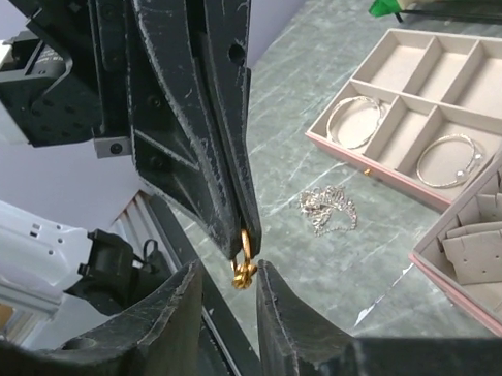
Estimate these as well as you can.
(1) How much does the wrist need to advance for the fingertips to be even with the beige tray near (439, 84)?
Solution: 31.5cm ahead.
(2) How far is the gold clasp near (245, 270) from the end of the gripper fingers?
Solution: The gap is 0.8cm.
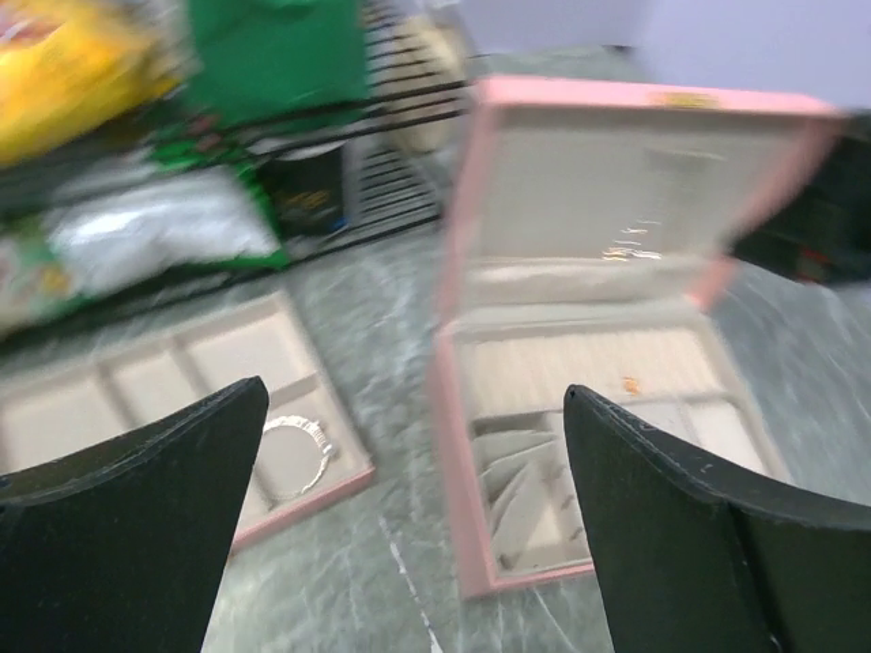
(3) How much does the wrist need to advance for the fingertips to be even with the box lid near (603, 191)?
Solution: 19.7cm ahead.
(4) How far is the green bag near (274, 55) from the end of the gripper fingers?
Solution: The gap is 25.6cm.
